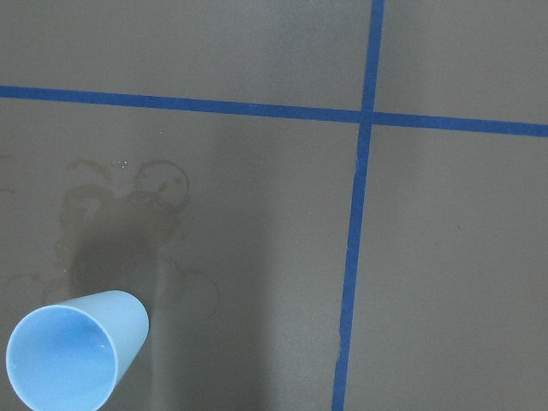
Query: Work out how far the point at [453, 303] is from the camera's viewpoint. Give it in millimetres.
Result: Approx. 327 millimetres.
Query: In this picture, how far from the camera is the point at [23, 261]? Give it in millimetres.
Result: Approx. 345 millimetres.
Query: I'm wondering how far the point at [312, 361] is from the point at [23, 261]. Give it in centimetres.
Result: Approx. 26.5 centimetres.
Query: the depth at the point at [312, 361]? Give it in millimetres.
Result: Approx. 335 millimetres.
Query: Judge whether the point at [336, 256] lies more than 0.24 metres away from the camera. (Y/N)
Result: Y.
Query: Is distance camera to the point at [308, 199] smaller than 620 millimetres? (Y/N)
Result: Y.
